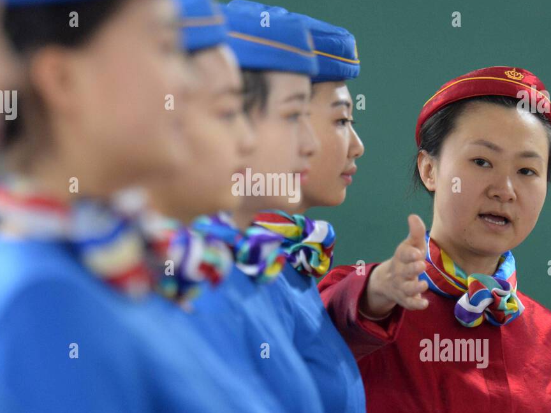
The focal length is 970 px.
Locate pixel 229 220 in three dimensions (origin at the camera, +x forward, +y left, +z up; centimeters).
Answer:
(129, 6, -2)

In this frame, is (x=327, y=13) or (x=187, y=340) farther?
(x=327, y=13)

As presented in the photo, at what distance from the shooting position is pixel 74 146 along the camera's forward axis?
898 mm

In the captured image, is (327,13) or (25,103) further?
(327,13)

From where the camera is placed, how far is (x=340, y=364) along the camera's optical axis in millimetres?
1498

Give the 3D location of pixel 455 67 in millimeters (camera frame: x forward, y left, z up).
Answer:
(2291, -424, 326)

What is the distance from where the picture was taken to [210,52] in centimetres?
115

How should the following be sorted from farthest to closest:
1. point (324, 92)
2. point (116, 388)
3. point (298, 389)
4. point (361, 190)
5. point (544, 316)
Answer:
point (361, 190) > point (544, 316) > point (324, 92) > point (298, 389) > point (116, 388)

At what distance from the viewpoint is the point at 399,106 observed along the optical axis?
2.28 metres

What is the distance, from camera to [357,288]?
1.59 meters

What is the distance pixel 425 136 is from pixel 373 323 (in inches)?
17.5

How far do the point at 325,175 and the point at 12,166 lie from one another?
0.71m

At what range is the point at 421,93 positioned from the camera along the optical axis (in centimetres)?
228

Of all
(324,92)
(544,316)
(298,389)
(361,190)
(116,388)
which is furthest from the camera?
(361,190)

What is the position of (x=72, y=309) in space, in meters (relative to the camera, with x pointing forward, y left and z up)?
(0.86, 0.18, -0.09)

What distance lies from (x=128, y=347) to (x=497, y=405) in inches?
37.8

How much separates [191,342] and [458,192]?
0.84 m

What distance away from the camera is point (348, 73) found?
1604 mm

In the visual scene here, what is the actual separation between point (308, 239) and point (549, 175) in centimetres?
61

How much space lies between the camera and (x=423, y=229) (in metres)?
1.44

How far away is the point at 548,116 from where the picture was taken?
182 cm

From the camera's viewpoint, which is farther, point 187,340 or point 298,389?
point 298,389

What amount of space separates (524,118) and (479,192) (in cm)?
17
